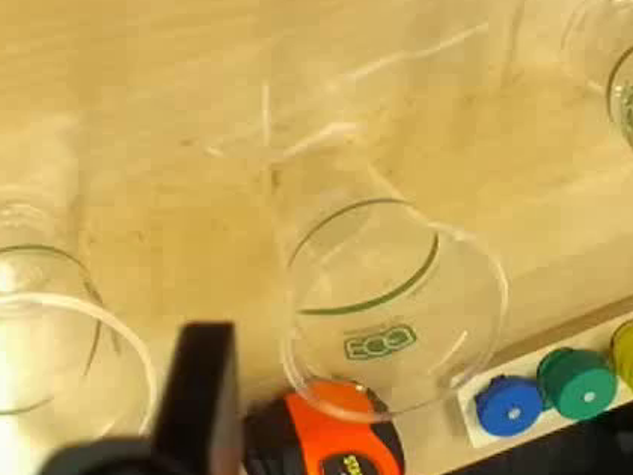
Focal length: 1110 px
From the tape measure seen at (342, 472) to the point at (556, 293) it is 6.1 in.
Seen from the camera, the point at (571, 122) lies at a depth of 21.9 in.
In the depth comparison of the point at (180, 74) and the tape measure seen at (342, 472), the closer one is the point at (180, 74).
